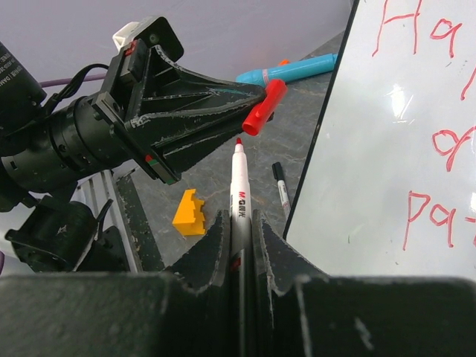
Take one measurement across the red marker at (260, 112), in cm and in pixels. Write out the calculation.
True span ≈ 3.9 cm
Edges: (247, 133), (282, 80)
Span in the image = √((282 - 247)² + (133 - 80)²) = 64 px
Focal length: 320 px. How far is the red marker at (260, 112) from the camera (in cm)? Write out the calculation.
Depth = focal length × true span / span in the image = 320 × 3.9 / 64 = 19.5 cm
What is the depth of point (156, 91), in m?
0.231
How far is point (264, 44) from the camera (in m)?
0.733
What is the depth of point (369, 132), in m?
0.284
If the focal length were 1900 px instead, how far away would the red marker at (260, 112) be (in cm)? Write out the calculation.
Depth = focal length × true span / span in the image = 1900 × 3.9 / 64 = 115.8 cm
